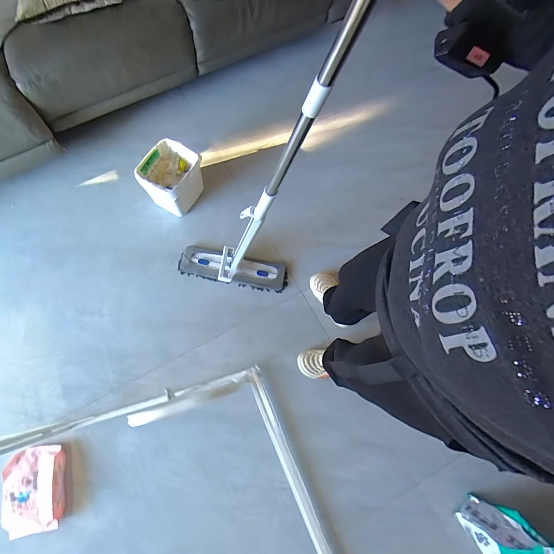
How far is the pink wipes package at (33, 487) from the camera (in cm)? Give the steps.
Endpoints: (32, 446), (32, 535)
True size ≈ 30.8 cm
Size in the image = 535 - 446 = 89 px
Focal length ≈ 310 px
Distance from the camera = focal length · true size / size in the image = 310 · 30.8 / 89 = 107.3 cm
